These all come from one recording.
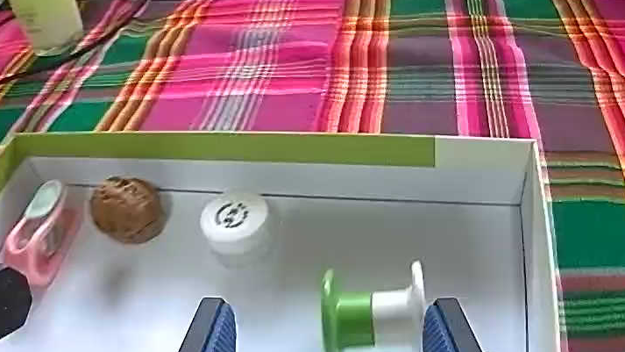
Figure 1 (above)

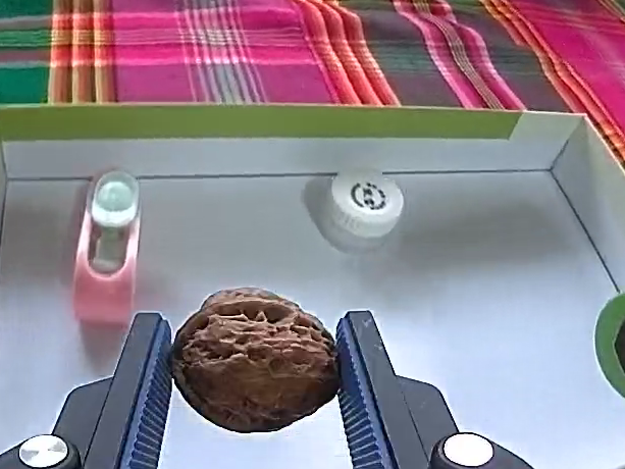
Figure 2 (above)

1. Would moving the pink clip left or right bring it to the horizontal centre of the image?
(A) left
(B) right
B
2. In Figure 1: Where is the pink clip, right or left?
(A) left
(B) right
A
